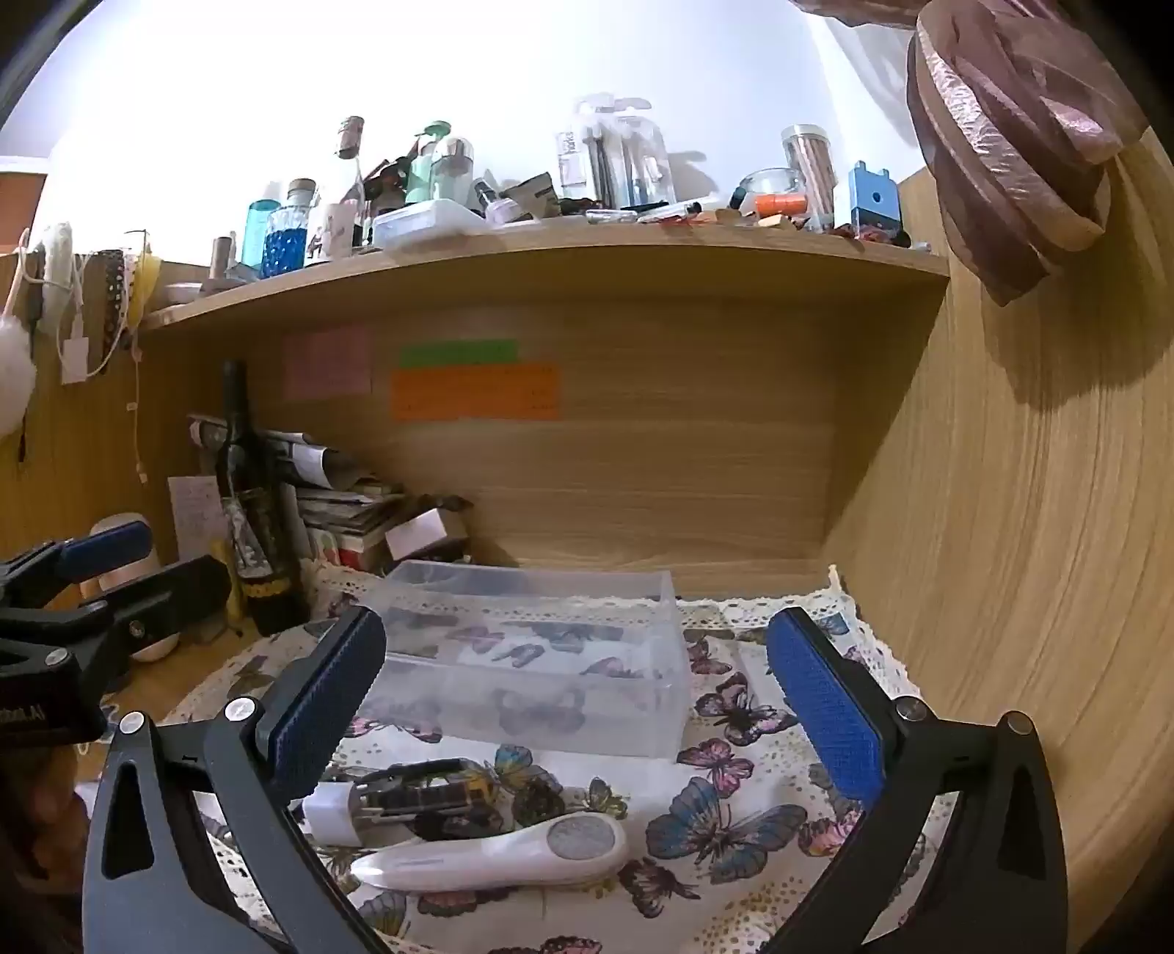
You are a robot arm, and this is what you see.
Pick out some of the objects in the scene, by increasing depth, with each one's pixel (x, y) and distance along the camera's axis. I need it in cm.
1. white handheld device: [574, 848]; 17.2 cm
2. white plastic container: [432, 219]; 23.7 cm
3. blue glass bottle: [286, 235]; 30.0 cm
4. dark glass wine bottle: [267, 568]; 37.5 cm
5. clear plastic bin: [592, 663]; 38.2 cm
6. small white box: [436, 527]; 46.4 cm
7. green sticky note: [455, 352]; 48.7 cm
8. orange sticky note: [525, 390]; 48.9 cm

